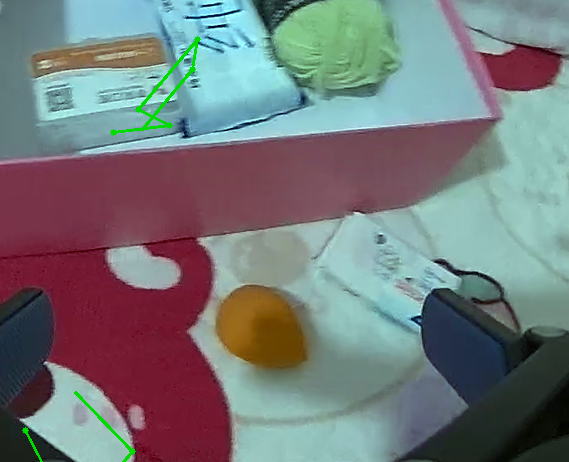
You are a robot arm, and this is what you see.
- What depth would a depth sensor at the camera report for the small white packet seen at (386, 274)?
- 13.9 inches
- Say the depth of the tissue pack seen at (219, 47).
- 14.8 inches
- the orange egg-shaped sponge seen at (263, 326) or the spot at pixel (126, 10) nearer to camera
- the orange egg-shaped sponge seen at (263, 326)
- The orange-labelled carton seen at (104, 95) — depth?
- 13.0 inches
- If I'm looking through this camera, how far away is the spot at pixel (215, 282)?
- 13.5 inches
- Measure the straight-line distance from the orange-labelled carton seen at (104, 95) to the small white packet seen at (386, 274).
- 7.4 inches
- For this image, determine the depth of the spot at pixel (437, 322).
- 5.5 inches
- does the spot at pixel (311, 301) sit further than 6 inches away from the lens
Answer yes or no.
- yes
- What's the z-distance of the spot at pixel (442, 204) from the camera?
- 15.8 inches
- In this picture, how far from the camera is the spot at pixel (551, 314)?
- 15.2 inches
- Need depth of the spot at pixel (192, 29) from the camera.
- 14.7 inches
